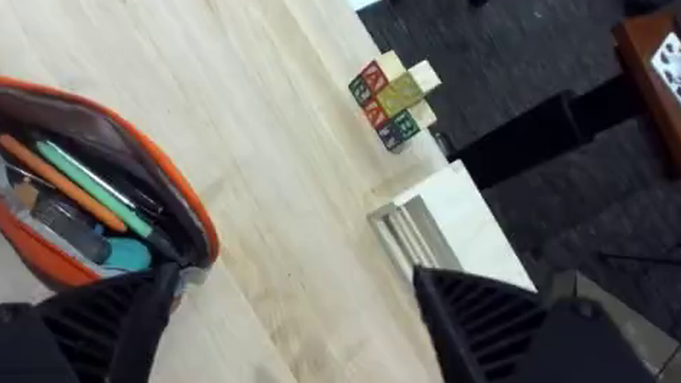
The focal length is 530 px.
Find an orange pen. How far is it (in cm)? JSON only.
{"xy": [17, 150], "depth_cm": 39.4}
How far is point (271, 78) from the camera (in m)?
0.565
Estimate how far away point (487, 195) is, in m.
1.957
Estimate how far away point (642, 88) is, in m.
1.138
